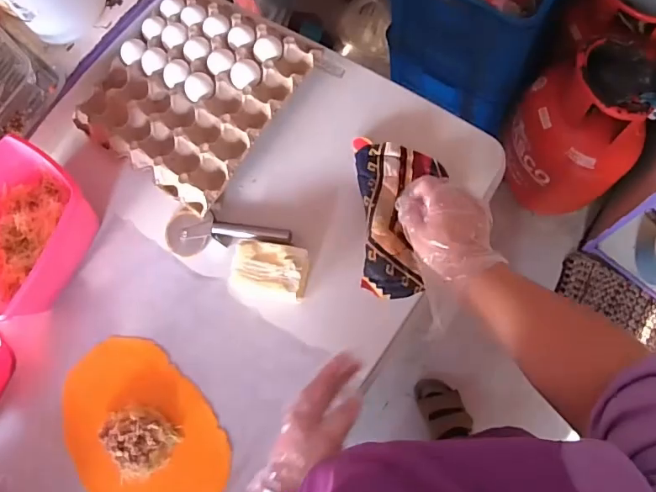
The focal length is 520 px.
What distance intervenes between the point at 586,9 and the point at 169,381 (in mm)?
1201

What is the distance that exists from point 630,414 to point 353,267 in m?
0.391

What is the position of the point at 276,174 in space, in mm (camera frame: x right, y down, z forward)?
(-69, -94, 677)

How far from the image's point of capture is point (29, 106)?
2.264ft

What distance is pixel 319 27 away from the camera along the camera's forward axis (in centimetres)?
154.1

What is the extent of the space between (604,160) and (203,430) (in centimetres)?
97.6

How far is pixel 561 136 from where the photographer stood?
100.4cm

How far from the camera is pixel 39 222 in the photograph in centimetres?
64.9

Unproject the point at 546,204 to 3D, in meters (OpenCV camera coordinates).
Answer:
(0.554, -0.102, 1.229)

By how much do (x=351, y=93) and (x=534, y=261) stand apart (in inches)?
32.47

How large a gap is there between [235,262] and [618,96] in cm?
79.3

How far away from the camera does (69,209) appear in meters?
0.588

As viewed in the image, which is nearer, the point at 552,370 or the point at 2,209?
the point at 552,370

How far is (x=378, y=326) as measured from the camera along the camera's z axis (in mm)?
627

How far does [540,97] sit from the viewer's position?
103.7cm

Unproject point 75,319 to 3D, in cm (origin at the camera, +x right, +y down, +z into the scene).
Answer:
(-36.0, 10.8, 67.1)

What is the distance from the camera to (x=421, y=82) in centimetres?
128.6

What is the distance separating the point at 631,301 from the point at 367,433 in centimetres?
81.8

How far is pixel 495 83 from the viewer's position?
1098 mm
